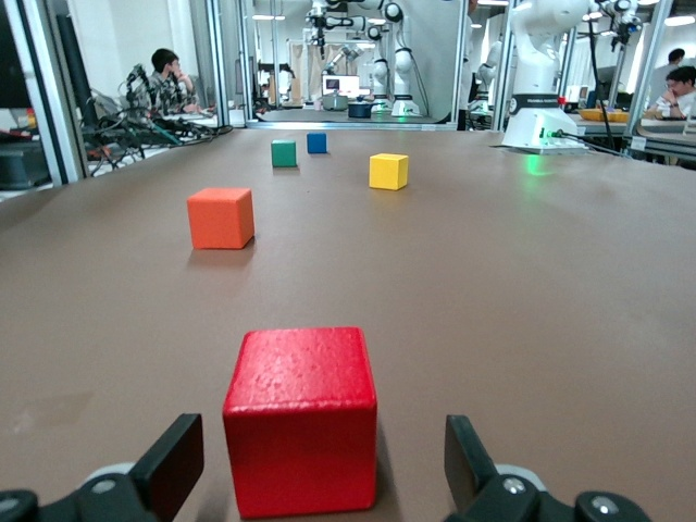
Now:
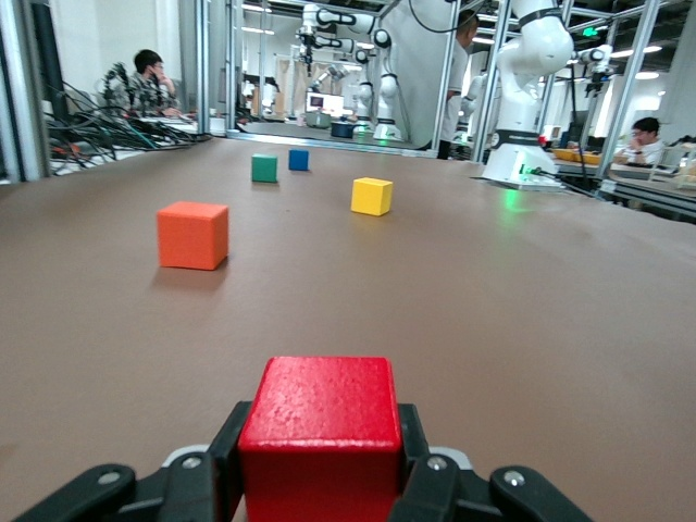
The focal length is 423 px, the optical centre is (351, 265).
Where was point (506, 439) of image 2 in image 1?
[511, 374]
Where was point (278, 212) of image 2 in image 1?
[299, 194]
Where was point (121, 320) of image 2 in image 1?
[164, 295]
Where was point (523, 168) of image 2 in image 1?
[543, 131]
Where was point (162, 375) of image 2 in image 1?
[204, 337]
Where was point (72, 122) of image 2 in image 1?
[101, 125]
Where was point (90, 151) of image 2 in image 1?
[121, 152]
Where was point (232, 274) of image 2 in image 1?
[259, 251]
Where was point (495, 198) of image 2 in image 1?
[515, 164]
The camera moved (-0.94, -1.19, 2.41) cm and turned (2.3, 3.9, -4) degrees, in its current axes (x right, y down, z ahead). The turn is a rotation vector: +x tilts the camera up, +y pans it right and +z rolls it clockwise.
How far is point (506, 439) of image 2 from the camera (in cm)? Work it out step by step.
In image 1: (511, 374)
Lens distortion: small
With the camera's turn undone = (511, 374) rotated by (-2.3, -3.9, 4) degrees = (472, 399)
Shift in y = 399 − 439 = -40 px
Pixels from centre = 399 − 265 = 134 px
Depth = (focal length × move down − pixels from centre × move ahead) ÷ shift = (423 × (-1.19) − 134 × 2.41) ÷ (-40) = (-503.37 − 322.94) ÷ (-40) = -826.31 ÷ (-40) = 20.7 cm
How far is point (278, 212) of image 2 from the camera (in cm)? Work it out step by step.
In image 1: (299, 194)
Lens distortion: small
With the camera's turn undone = (299, 194) rotated by (-2.3, -3.9, 4) degrees = (274, 206)
Shift in y = 206 − 212 = -6 px, too small to triangulate
Depth by eye ≈ 60.5 cm
